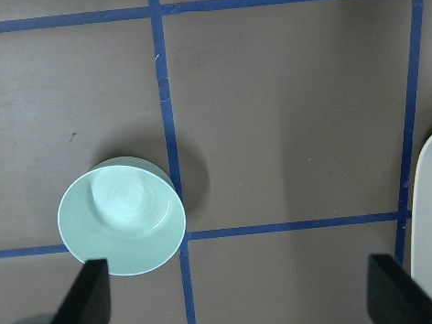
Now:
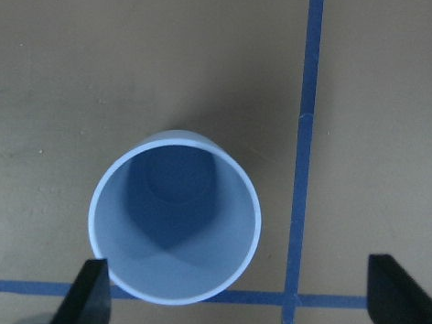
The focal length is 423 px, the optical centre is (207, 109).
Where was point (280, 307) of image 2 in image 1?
out of view
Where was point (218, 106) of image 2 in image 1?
out of view
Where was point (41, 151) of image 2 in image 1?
out of view
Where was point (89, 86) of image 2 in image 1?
out of view
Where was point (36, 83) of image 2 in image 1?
out of view
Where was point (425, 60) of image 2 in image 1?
out of view
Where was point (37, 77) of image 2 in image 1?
out of view
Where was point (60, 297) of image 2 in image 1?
[234, 8]
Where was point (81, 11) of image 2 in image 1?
out of view
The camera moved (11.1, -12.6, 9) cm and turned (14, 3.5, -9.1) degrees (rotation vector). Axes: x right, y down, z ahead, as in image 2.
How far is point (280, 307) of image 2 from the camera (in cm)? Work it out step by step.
In image 1: out of view, so can't triangulate
Depth by eye ≈ 30.9 cm
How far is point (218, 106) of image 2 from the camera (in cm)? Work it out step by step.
In image 1: out of view, so can't triangulate
Depth by eye ≈ 29.2 cm
